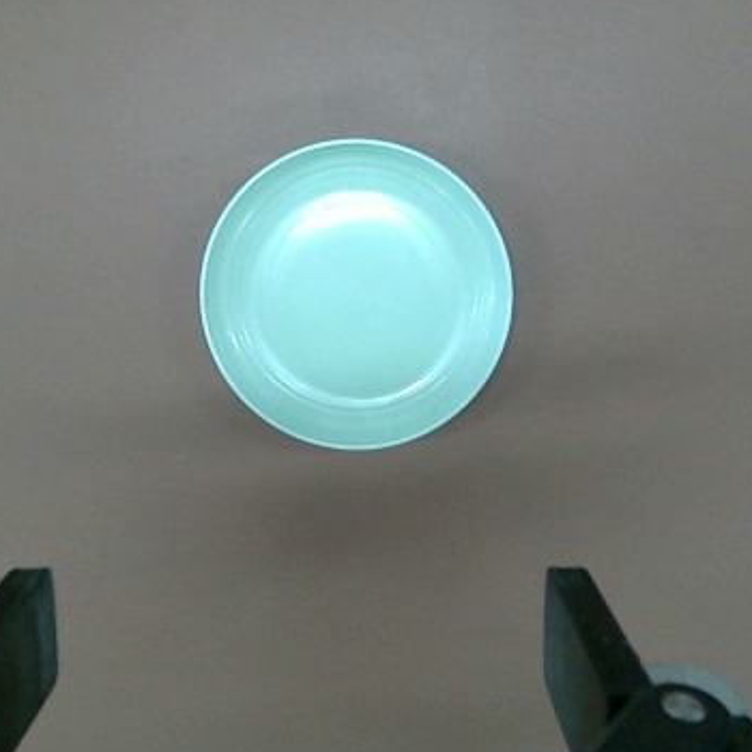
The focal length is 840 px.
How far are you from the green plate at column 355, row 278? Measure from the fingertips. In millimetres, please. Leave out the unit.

384

